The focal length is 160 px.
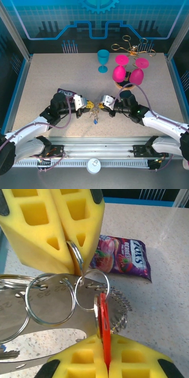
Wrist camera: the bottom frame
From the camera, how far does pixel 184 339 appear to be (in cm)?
27.0

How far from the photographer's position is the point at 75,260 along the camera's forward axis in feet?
0.248

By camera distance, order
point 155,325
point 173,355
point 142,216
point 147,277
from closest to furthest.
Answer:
point 173,355, point 155,325, point 147,277, point 142,216

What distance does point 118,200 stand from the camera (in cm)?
63.4

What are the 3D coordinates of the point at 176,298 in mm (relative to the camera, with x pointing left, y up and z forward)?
(-181, -33, 330)

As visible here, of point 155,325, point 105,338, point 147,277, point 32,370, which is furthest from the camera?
point 147,277

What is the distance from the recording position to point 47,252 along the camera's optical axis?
0.071 metres

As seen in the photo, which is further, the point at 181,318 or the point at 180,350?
the point at 181,318

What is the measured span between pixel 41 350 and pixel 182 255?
16.92 inches

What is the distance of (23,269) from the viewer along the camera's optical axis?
0.331m

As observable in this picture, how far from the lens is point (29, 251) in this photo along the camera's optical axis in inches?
3.04

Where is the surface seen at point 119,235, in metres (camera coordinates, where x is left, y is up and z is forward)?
(-0.075, 0.141, 0.455)

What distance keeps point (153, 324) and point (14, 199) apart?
11.12 inches

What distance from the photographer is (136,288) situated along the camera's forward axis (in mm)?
334

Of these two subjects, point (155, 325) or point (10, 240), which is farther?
point (155, 325)

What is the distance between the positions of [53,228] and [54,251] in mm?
10

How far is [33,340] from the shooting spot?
0.802 feet

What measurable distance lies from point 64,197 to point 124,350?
0.077 metres

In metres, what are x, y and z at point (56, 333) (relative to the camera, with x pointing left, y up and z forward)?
(0.061, -0.081, 0.255)

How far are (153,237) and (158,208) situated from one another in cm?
23.5

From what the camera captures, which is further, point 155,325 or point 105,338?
point 155,325

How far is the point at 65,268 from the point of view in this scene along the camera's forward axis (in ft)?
0.250

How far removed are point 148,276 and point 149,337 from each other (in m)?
0.140
